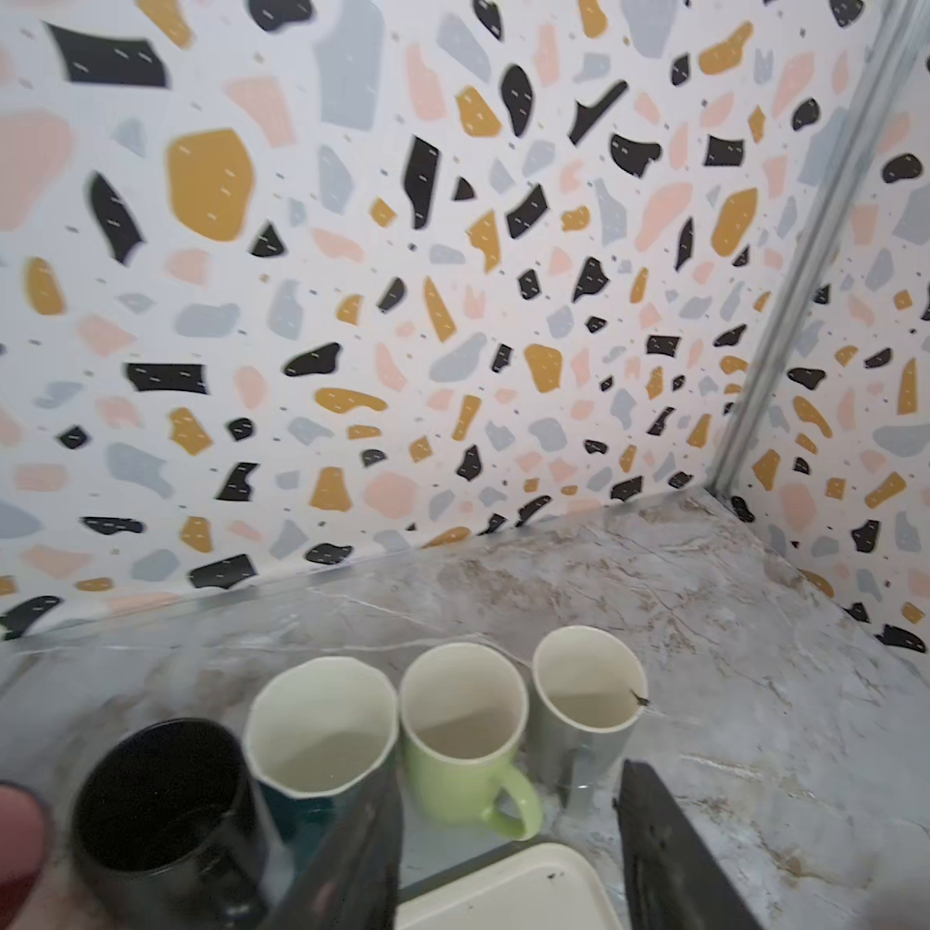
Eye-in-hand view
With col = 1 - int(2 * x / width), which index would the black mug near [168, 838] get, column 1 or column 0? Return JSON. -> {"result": "column 1"}
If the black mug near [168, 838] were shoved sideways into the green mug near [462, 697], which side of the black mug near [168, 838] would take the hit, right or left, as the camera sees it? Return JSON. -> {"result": "right"}
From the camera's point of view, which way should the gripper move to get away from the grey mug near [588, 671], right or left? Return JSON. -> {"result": "left"}
